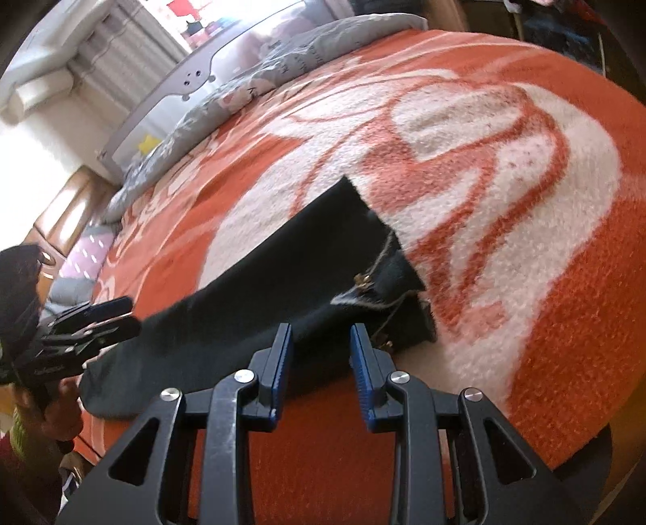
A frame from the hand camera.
Q: What's the range from the camera to point (229,198)? [cm]
A: ~39.5 cm.
Q: distance from camera to point (349,231)? [cm]
A: ~17.0 cm.
Q: What's the range from the camera to point (445,84)? [cm]
A: ~26.8 cm.
Q: Need to know if point (190,244) is further from the camera than the blanket at (505,202).
A: Yes.
Q: What's the distance from my viewpoint to point (254,103)? [cm]
A: ~78.4 cm.
Q: Ranking point (468,106) and point (231,77) by distance from the camera, which comes out farther?
A: Point (231,77).
Q: What's the distance between point (468,106) and the blanket at (505,202)? [cm]
A: ~17.6 cm.
